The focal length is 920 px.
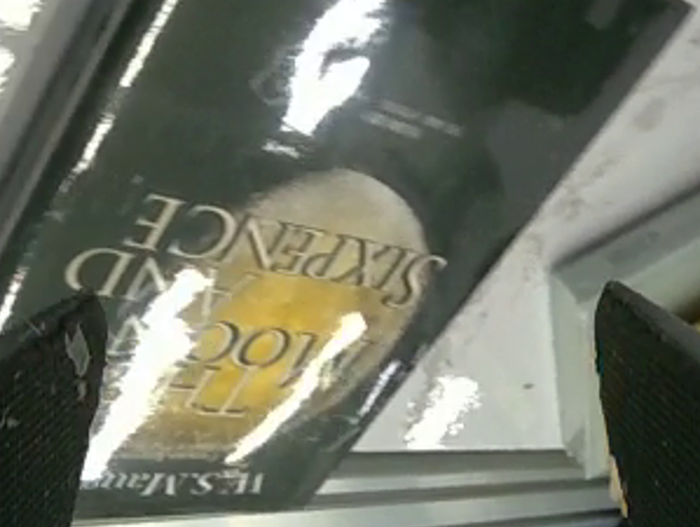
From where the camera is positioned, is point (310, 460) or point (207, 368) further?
point (310, 460)

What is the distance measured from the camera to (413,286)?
0.902 ft

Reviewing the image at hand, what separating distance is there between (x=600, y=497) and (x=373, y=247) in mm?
322

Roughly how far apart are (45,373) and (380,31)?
115 mm

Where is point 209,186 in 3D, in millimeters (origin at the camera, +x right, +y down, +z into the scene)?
(-33, -18, 214)

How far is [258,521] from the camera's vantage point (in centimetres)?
36.4

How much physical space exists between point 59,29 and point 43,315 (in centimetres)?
8.4

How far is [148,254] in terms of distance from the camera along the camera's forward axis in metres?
0.220

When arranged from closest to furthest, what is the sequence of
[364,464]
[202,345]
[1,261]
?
[1,261] → [202,345] → [364,464]

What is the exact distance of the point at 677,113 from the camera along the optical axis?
1.013 feet

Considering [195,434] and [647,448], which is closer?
[647,448]

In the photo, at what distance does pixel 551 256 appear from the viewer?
33.3cm

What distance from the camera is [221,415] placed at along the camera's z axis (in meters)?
0.276

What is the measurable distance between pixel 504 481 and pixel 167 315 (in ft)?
0.836

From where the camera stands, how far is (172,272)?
227 mm

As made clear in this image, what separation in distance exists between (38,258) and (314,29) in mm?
80

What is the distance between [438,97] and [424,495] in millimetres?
236

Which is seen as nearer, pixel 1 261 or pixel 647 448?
pixel 647 448

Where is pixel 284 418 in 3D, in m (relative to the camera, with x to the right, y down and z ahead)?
(-0.020, 0.048, 0.292)

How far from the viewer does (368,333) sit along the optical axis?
0.922ft

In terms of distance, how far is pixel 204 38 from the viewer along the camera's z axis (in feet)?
0.611

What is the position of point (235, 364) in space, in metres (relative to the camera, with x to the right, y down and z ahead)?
(-0.032, 0.028, 0.262)

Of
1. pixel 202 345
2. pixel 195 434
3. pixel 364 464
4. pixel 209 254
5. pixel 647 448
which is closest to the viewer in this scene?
pixel 647 448
